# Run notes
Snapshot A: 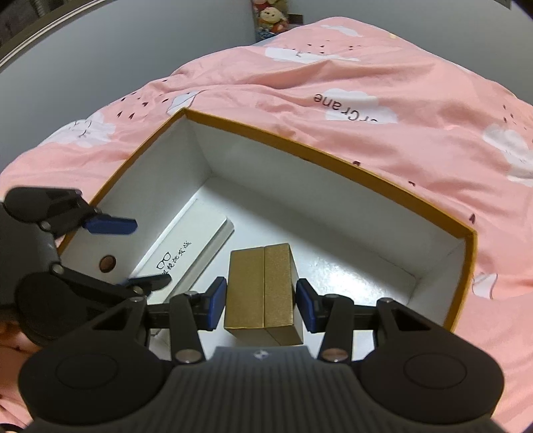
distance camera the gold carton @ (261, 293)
about 13.7 centimetres
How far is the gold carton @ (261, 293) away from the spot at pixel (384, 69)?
about 45.6 centimetres
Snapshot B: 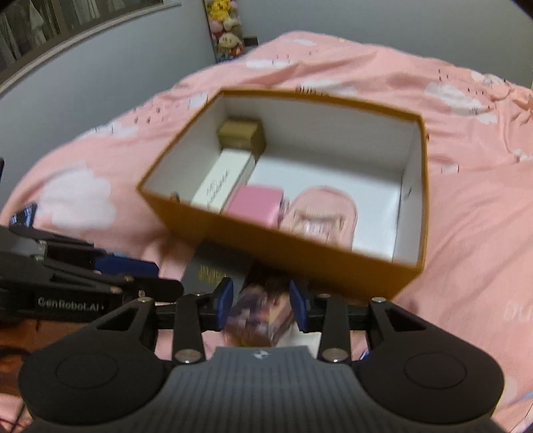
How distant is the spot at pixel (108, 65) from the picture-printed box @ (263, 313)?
about 161.0 centimetres
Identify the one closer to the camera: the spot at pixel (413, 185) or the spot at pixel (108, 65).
the spot at pixel (413, 185)
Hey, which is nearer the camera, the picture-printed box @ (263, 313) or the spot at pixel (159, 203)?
the picture-printed box @ (263, 313)
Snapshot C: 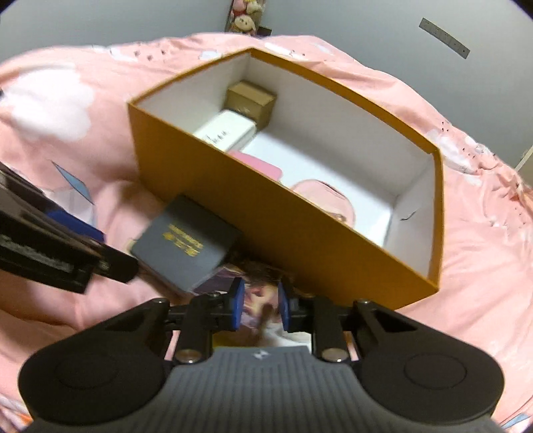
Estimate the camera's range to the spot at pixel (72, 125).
about 17.5 centimetres
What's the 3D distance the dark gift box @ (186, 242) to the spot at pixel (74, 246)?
about 13.2 centimetres
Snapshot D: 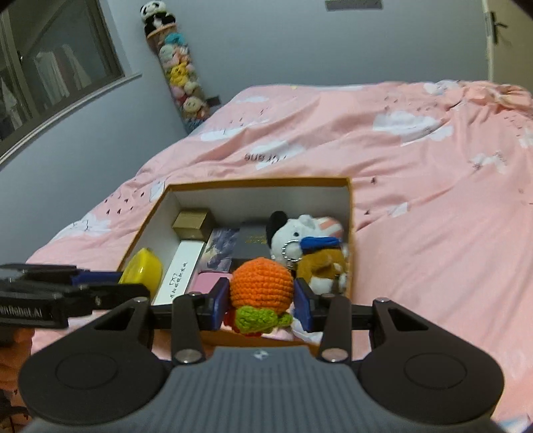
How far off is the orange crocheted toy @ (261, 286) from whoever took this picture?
about 13.0 centimetres
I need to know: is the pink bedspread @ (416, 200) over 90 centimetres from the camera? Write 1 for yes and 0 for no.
0
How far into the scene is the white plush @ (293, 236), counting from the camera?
about 32.0 centimetres
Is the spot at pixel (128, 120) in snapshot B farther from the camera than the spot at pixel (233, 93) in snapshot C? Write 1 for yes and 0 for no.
1
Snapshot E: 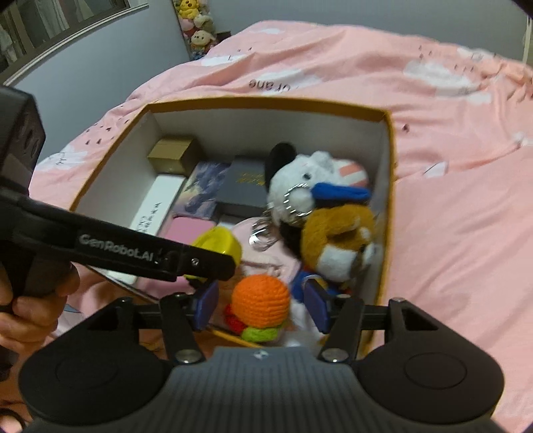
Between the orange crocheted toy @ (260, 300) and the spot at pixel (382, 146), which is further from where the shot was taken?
the spot at pixel (382, 146)
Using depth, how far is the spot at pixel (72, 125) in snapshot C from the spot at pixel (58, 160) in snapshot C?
about 3.7 centimetres
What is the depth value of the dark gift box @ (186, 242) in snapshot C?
about 20.9 centimetres
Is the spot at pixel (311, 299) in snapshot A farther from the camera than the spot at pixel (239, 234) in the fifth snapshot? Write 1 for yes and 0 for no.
0
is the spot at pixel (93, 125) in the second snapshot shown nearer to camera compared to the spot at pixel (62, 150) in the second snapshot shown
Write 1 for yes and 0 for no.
0
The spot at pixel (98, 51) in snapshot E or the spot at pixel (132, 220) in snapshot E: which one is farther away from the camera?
the spot at pixel (98, 51) in snapshot E
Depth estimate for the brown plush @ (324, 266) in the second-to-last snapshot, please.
about 26.0 centimetres
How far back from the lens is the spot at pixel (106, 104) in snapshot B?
about 116.9 centimetres
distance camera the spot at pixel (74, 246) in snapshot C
about 7.8 centimetres
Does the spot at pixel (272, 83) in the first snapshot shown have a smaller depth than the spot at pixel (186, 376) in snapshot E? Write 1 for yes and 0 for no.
0
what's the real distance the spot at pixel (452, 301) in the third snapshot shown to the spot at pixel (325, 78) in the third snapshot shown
about 30.8 centimetres
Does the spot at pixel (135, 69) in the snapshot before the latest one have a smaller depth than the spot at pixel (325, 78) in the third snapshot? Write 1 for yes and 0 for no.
0
